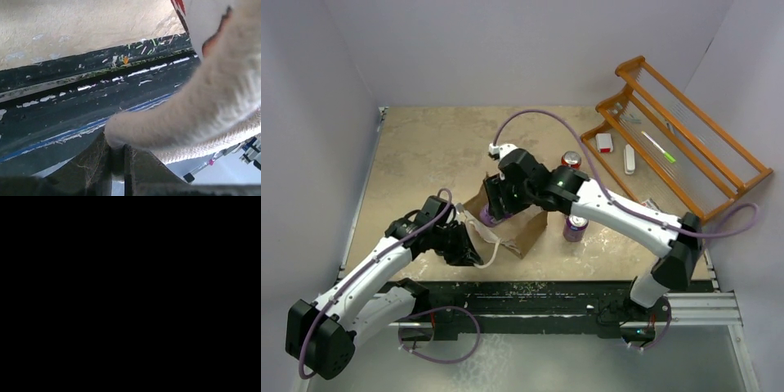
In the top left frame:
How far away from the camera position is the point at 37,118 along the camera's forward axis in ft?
0.78

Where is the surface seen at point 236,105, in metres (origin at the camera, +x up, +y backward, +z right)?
(-0.003, -0.097, 0.040)

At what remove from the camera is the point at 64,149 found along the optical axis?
0.29 metres

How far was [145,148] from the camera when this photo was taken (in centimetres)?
11.3

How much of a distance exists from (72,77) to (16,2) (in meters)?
0.09

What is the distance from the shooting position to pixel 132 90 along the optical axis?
30.3 cm

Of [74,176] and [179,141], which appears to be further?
[179,141]

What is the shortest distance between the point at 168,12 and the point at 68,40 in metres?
0.10

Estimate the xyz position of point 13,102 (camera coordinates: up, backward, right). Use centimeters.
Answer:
(-0.4, -21.6, -9.6)

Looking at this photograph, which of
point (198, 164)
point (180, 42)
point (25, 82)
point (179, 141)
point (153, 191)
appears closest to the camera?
point (153, 191)

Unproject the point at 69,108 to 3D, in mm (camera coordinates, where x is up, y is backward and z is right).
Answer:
(-10, -257, -59)

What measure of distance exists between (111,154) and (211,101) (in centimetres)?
4.9

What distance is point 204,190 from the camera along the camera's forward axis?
0.03 meters

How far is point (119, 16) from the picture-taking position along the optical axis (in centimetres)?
21.6

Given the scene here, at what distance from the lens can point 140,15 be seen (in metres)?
0.23

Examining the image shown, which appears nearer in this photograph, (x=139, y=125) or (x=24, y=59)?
(x=139, y=125)

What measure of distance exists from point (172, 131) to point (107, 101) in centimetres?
18.6

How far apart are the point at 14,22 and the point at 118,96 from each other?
0.487 ft

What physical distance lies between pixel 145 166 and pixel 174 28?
0.678 feet

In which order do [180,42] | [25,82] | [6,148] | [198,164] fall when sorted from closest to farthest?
[25,82] → [6,148] → [180,42] → [198,164]

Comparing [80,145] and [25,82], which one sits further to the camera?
[80,145]

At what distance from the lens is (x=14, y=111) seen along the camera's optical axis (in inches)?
8.61

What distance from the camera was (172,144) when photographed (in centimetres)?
11.1
